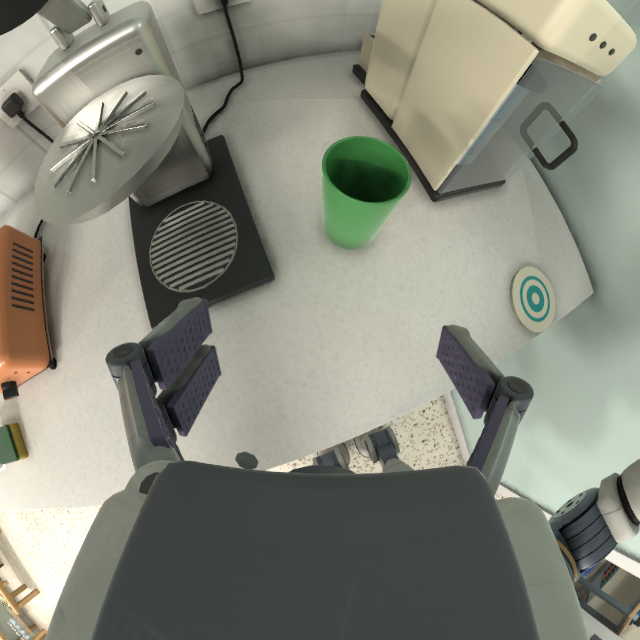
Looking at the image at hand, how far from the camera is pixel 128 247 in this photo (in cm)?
31.2

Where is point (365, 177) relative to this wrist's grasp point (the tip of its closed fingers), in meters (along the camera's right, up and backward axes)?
(0.046, 0.164, -0.141)

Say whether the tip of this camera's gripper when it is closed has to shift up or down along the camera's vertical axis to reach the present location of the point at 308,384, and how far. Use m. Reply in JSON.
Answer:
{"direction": "down", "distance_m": 0.059}

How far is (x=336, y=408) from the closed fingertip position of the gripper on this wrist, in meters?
0.188

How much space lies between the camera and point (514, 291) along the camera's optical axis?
0.319 meters

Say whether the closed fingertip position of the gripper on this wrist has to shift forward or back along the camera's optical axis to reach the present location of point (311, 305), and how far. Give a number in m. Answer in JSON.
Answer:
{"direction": "forward", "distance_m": 0.180}

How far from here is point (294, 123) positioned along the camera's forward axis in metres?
0.345

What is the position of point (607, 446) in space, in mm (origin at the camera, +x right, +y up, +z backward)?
(639, -281, -343)

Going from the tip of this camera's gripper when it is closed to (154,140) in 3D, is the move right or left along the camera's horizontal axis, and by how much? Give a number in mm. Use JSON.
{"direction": "left", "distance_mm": 97}

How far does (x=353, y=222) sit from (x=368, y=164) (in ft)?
0.233

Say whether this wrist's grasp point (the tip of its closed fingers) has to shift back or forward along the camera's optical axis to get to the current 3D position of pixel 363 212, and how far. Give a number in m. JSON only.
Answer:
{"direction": "forward", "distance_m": 0.089}

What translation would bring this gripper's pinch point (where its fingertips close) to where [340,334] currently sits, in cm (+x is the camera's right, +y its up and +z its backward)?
(2.0, -0.5, -17.7)

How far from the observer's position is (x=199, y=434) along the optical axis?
0.288m

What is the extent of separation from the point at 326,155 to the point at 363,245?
12.3 centimetres

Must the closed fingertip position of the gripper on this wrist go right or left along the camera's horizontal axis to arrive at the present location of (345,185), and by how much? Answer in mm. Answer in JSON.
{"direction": "right", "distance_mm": 25}

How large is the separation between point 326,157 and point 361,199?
11.1cm

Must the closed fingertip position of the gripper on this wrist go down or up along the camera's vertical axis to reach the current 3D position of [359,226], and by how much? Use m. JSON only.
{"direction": "up", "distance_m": 0.098}

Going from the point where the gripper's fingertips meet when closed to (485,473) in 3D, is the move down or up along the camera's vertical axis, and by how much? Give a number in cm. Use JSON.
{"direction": "down", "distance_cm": 2.7}

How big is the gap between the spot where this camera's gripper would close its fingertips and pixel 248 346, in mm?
191

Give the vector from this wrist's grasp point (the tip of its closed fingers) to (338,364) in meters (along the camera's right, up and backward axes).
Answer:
(0.017, -0.037, -0.173)
